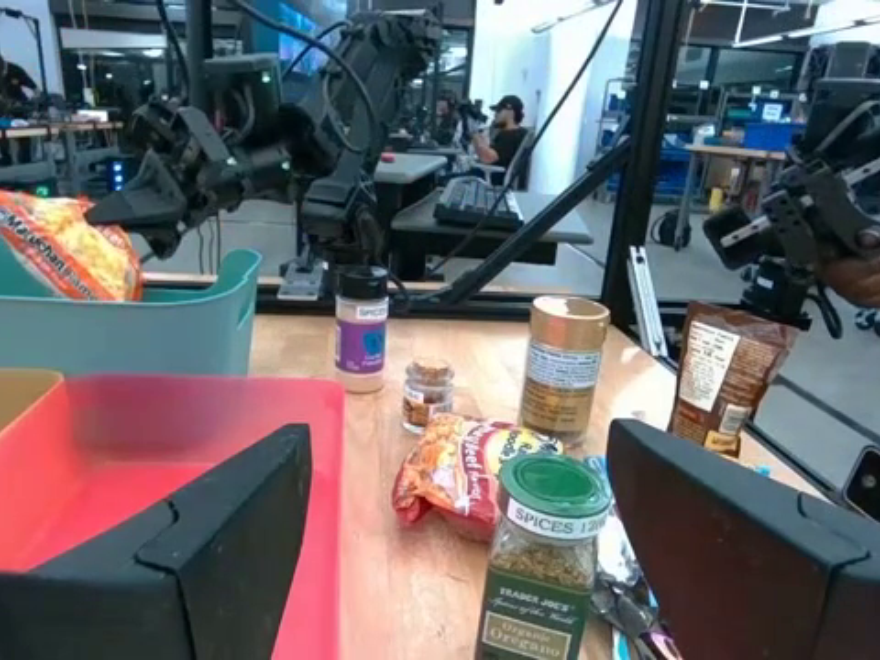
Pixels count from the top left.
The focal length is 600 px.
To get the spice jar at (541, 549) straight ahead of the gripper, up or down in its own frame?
Down

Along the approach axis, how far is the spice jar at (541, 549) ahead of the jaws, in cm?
Approx. 8.7 centimetres

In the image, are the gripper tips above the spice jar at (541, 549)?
Yes

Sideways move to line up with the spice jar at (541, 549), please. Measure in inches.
Right: 1.7 inches

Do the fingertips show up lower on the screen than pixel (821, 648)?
No

